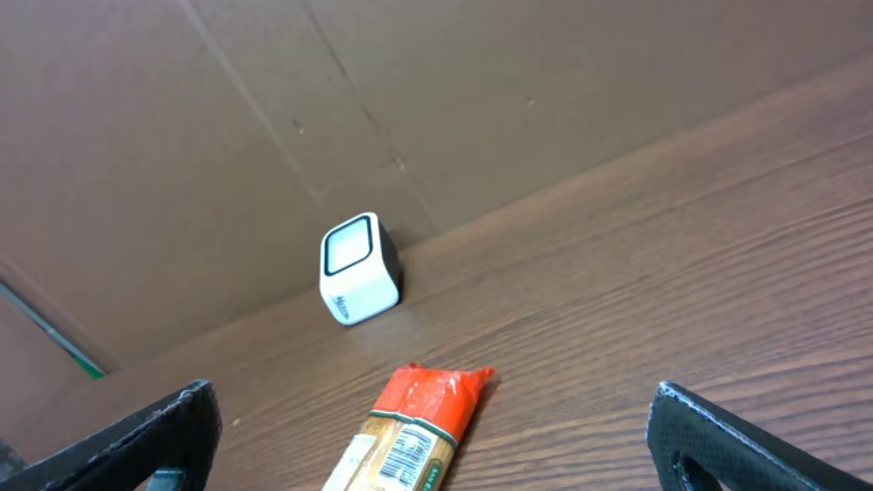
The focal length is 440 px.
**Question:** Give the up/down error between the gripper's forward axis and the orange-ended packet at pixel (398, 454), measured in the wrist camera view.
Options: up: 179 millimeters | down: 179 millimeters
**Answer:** down: 179 millimeters

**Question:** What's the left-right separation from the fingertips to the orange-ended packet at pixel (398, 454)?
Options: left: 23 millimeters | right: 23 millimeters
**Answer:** left: 23 millimeters

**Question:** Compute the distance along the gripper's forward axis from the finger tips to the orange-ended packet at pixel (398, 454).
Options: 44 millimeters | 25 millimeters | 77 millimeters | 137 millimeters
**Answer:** 137 millimeters

